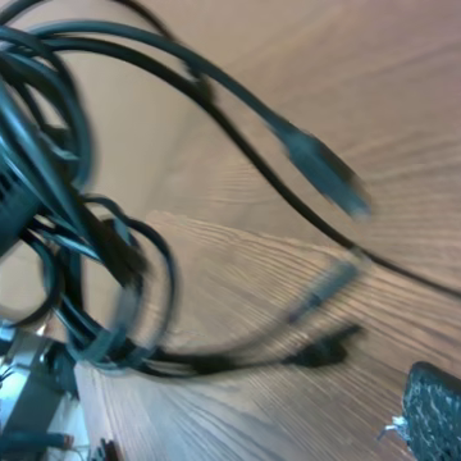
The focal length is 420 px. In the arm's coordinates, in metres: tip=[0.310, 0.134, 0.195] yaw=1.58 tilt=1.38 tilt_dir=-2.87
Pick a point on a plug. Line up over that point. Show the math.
Plug: pixel (328, 173)
Where the gripper would land: right of the picture
Error right in the picture ≈ 0.032 m (measured in the arm's xy plane; from this camera angle, the point appears left of the landing spot)
Error up in the picture ≈ 0.069 m
Picture right, in the arm's axes = (cos(yaw), sin(yaw)) = (cos(1.58), sin(1.58)) = (-0.009, 1.000)
Picture up, in the arm's axes = (-sin(yaw), cos(yaw)) = (-1.000, -0.009)
Move = error right · picture right + error up · picture up = 0.032 · (-0.009, 1.000) + 0.069 · (-1.000, -0.009) = (-0.069, 0.031) m
Goal = tip + move = (0.310, 0.134) + (-0.069, 0.031) = (0.241, 0.165) m
Distance to move = √((-0.069)² + 0.031²) = 0.076 m
Already lined up (within 0.02 m)? 0.076 ≥ 0.02, so no
